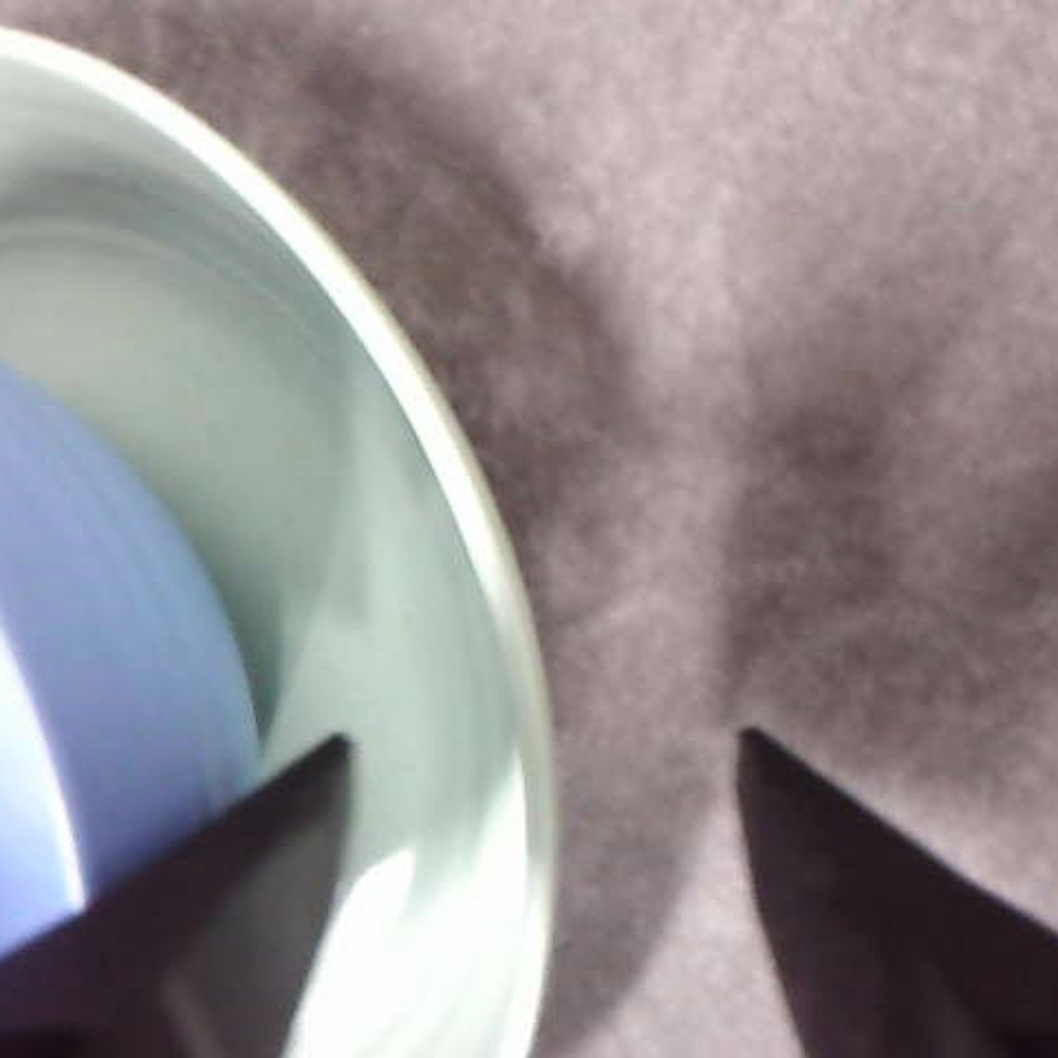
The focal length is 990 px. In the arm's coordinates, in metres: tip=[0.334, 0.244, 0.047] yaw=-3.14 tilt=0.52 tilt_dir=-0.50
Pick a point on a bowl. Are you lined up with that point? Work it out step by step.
Bowl: at (40, 710)
Where the gripper would land: (549, 763)
Offset right in the picture ≈ -0.028 m
Offset up in the picture ≈ 0.016 m
Picture right, in the arm's axes = (cos(yaw), sin(yaw)) = (cos(-3.14), sin(-3.14)) = (-1.000, -0.002)
Picture up, in the arm's axes = (-sin(yaw), cos(yaw)) = (0.002, -1.000)
Move = offset right × picture right + offset up × picture up = -0.028 × (-1.000, -0.002) + 0.016 × (0.002, -1.000) = (0.028, -0.016) m
New position = tip + move = (0.334, 0.244) + (0.028, -0.016) = (0.362, 0.228) m
Length of the move = √(0.028² + (-0.016)²) = 0.032 m
Lined up (within 0.02 m)? 0.032 ≥ 0.02, so no
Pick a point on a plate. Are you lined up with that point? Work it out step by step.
Plate: at (25, 203)
Where the gripper would land: (549, 763)
Offset right in the picture ≈ -0.090 m
Offset up in the picture ≈ 0.073 m
Picture right, in the arm's axes = (cos(yaw), sin(yaw)) = (cos(-3.14), sin(-3.14)) = (-1.000, -0.002)
Picture up, in the arm's axes = (-sin(yaw), cos(yaw)) = (0.002, -1.000)
Move = offset right × picture right + offset up × picture up = -0.090 × (-1.000, -0.002) + 0.073 × (0.002, -1.000) = (0.090, -0.073) m
New position = tip + move = (0.334, 0.244) + (0.090, -0.073) = (0.424, 0.171) m
Length of the move = √(0.090² + (-0.073)²) = 0.116 m
Lined up (within 0.02 m)? 0.116 ≥ 0.02, so no
